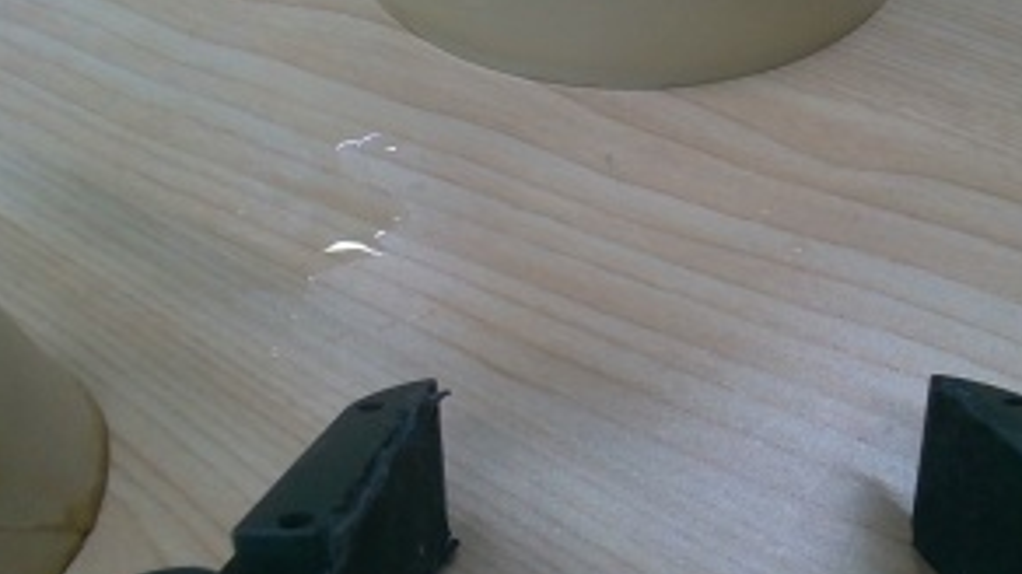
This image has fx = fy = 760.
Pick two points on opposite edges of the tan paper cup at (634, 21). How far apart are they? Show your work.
True size ≈ 9.7 cm
Opposite edges: (400, 21), (862, 21)
Apparent size = 862 - 400 = 462 px
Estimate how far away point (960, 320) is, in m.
0.124
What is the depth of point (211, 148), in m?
0.144
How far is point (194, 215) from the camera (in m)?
0.135
